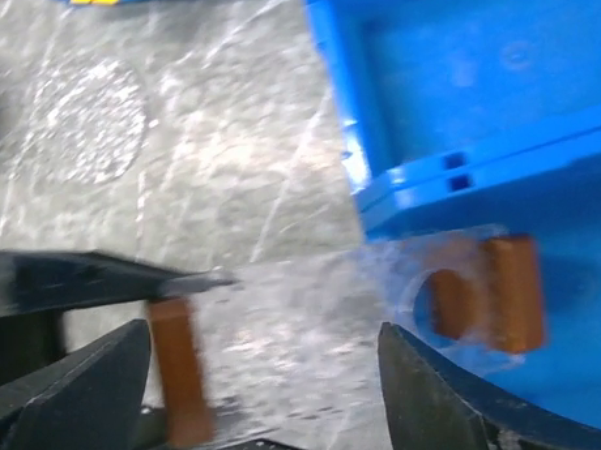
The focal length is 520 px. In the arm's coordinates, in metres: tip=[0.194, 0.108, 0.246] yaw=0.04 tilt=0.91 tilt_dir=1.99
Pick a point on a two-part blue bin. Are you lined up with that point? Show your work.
Two-part blue bin: pixel (511, 90)
Going straight down, the gripper lands at: (357, 301)
Gap right in the image ≈ 0.057 m
Gap up in the image ≈ 0.126 m
Image right, in the arm's axes = (cos(yaw), sin(yaw)) = (cos(0.04), sin(0.04)) = (0.999, 0.040)
Image up, in the arm's axes = (-sin(yaw), cos(yaw)) = (-0.040, 0.999)
Move = gap right * image right + gap up * image up = 0.057 * (0.999, 0.040) + 0.126 * (-0.040, 0.999) = (0.052, 0.128) m
Goal = tip + move = (0.194, 0.108) + (0.052, 0.128) = (0.246, 0.236) m
Length of the move = sqrt(0.052^2 + 0.128^2) = 0.138 m
Lined up (within 0.02 m)? 0.138 >= 0.02, so no
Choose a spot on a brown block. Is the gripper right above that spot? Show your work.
Brown block: pixel (169, 317)
Going straight down, the gripper lands at: (357, 301)
Gap right in the image ≈ -0.058 m
Gap up in the image ≈ -0.004 m
Image right, in the arm's axes = (cos(yaw), sin(yaw)) = (cos(0.04), sin(0.04)) = (0.999, 0.040)
Image up, in the arm's axes = (-sin(yaw), cos(yaw)) = (-0.040, 0.999)
Move = gap right * image right + gap up * image up = -0.058 * (0.999, 0.040) + (-0.004) * (-0.040, 0.999) = (-0.058, -0.006) m
Goal = tip + move = (0.194, 0.108) + (-0.058, -0.006) = (0.136, 0.102) m
Length of the move = sqrt((-0.058)^2 + (-0.006)^2) = 0.058 m
Lined up (within 0.02 m)? 0.058 >= 0.02, so no
